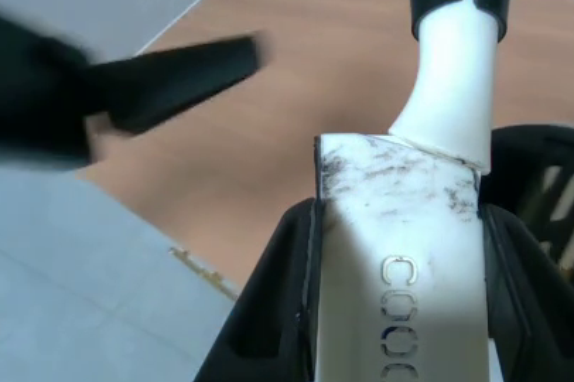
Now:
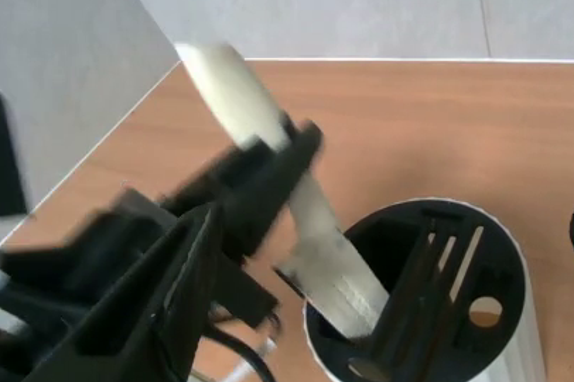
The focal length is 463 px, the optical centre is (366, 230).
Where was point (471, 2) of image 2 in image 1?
out of view
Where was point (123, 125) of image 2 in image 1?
[178, 31]
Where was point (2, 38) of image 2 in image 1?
out of view
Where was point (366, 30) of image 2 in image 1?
out of view
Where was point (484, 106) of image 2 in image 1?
out of view
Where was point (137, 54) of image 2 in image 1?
out of view
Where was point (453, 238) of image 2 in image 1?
out of view
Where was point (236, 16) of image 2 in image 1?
out of view
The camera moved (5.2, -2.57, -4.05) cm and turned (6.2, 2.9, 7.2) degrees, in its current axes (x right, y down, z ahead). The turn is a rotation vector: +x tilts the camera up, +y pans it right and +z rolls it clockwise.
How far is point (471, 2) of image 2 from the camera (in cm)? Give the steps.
In image 1: out of view, so can't triangulate
Estimated depth ≈ 65.1 cm
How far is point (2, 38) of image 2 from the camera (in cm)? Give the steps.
In image 1: out of view, so can't triangulate
Estimated depth ≈ 84.5 cm
